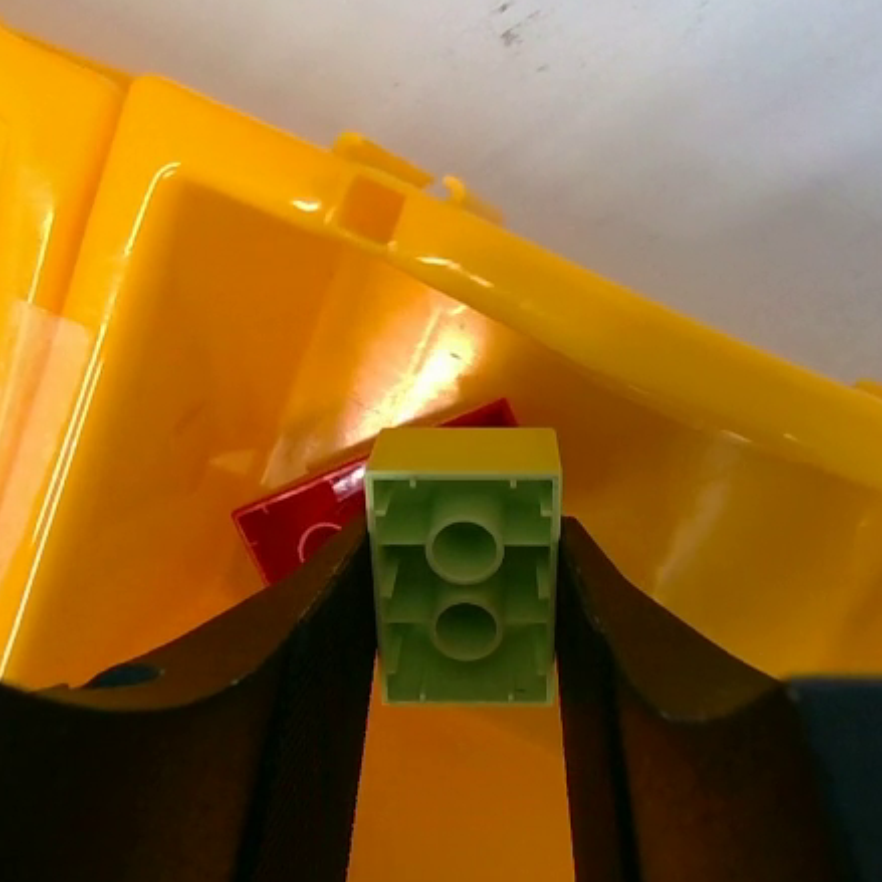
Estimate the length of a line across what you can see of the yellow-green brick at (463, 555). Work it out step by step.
True size ≈ 4.6 cm
Endpoints: (463, 430), (463, 702)
Size in pixels = 702 - 430 = 272 px
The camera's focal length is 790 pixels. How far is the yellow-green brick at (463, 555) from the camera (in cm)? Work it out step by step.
Depth = focal length × true size / size in pixels = 790 × 4.6 / 272 = 13.4 cm
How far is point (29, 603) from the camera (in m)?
0.11
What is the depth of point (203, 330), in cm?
12.0
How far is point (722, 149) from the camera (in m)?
0.16
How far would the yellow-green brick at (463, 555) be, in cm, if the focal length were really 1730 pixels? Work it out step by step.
Depth = focal length × true size / size in pixels = 1730 × 4.6 / 272 = 29.3 cm
